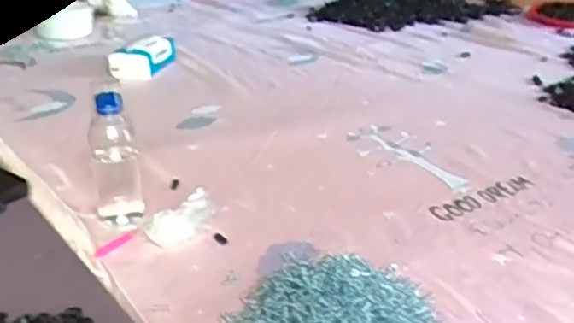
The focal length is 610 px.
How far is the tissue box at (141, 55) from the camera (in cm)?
141.9
